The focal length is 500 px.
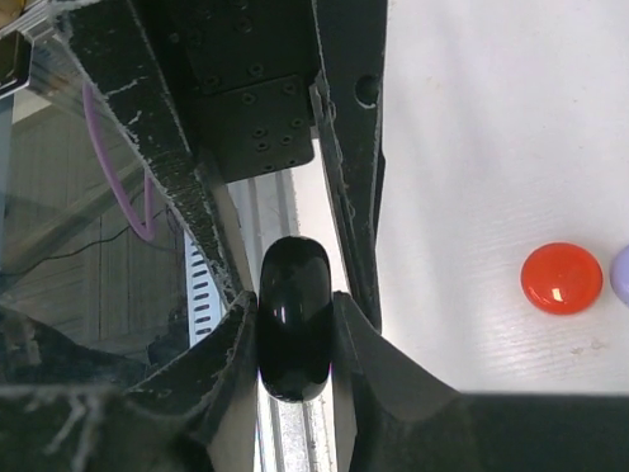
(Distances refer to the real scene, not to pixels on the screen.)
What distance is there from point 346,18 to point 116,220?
543mm

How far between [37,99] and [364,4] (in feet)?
2.492

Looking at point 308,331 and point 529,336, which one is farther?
point 529,336

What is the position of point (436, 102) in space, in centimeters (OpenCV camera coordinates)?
(10.2, -11.2, 41.7)

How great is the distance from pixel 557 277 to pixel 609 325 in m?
0.046

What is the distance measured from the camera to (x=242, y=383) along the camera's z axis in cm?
9.3

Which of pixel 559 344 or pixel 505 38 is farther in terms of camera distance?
pixel 505 38

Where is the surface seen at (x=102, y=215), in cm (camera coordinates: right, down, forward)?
(-27.1, -2.7, 62.1)

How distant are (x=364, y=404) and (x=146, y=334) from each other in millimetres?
472

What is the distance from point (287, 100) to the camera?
0.169 meters

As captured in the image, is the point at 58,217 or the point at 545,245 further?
the point at 58,217

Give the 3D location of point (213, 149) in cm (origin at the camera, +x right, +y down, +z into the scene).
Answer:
(-3.7, -3.2, 18.1)

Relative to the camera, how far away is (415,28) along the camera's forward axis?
0.444 metres

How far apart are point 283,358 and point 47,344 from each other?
22.88 inches

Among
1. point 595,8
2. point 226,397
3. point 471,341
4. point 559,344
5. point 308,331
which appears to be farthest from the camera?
point 595,8

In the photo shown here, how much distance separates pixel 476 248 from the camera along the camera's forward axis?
0.374m

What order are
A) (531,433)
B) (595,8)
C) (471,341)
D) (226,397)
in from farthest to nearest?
(595,8), (471,341), (226,397), (531,433)

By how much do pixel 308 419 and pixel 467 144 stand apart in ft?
0.835

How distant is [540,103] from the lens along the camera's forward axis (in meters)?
0.381

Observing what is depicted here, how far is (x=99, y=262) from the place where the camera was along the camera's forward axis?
0.599m

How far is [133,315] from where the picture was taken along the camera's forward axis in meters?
0.534

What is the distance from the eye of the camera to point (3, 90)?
684 millimetres

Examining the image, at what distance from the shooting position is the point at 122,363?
0.524 meters
